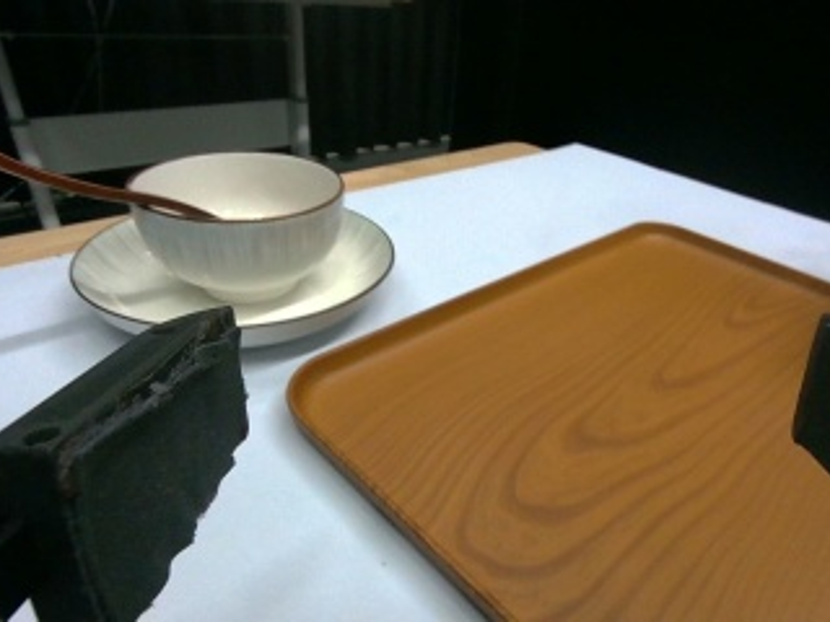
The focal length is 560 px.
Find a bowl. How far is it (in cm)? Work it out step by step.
Pixel: (242, 255)
Edge pixels: (138, 228), (338, 228)
Apparent size = 338 − 138 = 200 px
Actual size ≈ 10.1 cm
Depth = focal length × actual size ÷ apparent size = 560 × 10.1 ÷ 200 = 28.3 cm
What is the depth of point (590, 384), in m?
0.302
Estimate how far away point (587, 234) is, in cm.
48.9
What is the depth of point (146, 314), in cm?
29.9
